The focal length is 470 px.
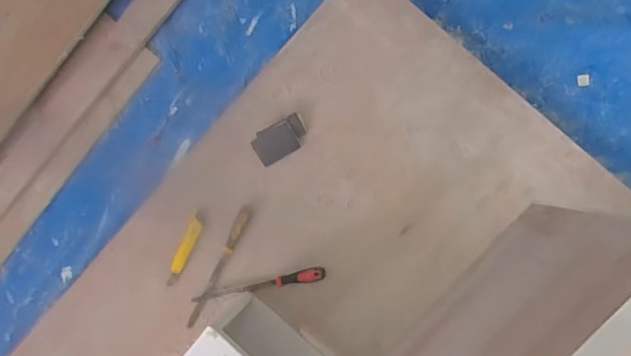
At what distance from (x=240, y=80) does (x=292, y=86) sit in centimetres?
13.6

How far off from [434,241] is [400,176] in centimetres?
15.7

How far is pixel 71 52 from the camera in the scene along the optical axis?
110.7 cm

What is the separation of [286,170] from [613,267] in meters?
0.702

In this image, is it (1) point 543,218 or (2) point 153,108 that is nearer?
(1) point 543,218

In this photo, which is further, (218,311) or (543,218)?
(218,311)

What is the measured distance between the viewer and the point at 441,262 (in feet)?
3.322

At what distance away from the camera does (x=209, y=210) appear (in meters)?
1.067

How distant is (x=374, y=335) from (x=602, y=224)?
2.018 feet

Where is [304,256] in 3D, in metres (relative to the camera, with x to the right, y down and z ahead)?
(-0.025, 0.171, 1.033)

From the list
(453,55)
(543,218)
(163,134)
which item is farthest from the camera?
(163,134)

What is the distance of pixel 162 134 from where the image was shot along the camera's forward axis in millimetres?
1113

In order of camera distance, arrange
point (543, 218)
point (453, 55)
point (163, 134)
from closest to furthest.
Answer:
point (543, 218) → point (453, 55) → point (163, 134)

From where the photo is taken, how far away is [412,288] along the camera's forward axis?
3.323 ft

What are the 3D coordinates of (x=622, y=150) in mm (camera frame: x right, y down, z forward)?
(644, -58, 996)

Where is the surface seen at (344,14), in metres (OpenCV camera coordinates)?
(0.065, -0.360, 1.045)

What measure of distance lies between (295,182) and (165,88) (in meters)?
0.395

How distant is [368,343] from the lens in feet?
3.300

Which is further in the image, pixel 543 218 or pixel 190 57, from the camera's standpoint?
pixel 190 57

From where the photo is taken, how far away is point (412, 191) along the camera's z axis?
3.394ft

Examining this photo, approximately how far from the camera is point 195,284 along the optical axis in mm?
1060

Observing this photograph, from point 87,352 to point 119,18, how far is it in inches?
30.60

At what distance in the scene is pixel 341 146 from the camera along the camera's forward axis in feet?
3.426
